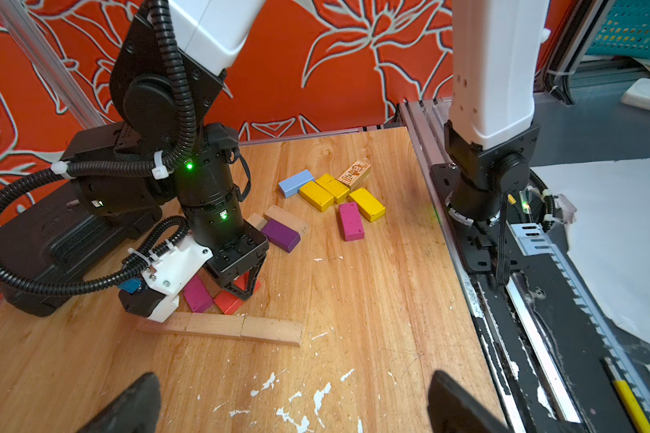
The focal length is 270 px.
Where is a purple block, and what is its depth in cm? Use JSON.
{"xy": [281, 235], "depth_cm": 42.1}
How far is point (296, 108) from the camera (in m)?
0.64
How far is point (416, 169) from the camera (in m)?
0.48
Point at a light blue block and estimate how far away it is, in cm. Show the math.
Position in the image: (295, 182)
Edge pixels: (280, 191), (312, 175)
Apparent size = sqrt((312 - 280)^2 + (191 - 175)^2) = 36 px
Actual size ≈ 6.4 cm
Depth = focal length * actual size / apparent size = 270 * 6.4 / 36 = 48.0 cm
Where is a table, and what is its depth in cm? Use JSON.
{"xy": [362, 291], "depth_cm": 36.0}
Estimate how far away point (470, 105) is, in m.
0.28
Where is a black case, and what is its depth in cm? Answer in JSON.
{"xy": [62, 245], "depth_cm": 41.9}
